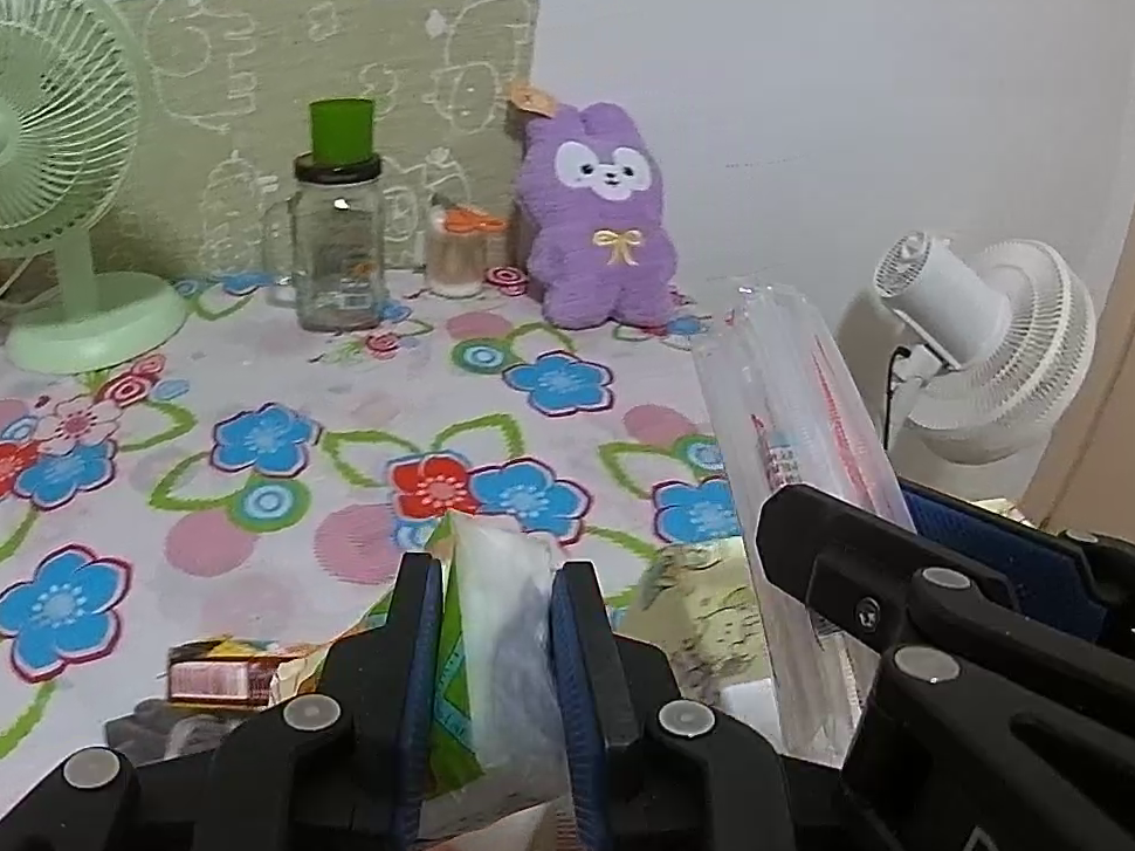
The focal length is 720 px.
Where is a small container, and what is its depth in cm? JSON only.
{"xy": [460, 259], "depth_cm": 64.8}
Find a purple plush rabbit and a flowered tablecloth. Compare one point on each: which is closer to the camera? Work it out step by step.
Purple plush rabbit: at (605, 218), depth ≈ 60.6 cm
Flowered tablecloth: at (203, 509), depth ≈ 39.4 cm
Comparison: 39.4 < 60.6
Closer: flowered tablecloth
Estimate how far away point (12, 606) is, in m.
0.311
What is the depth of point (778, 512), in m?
0.115
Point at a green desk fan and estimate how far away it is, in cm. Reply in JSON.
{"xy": [13, 157], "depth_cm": 38.5}
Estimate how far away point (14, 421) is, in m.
0.452
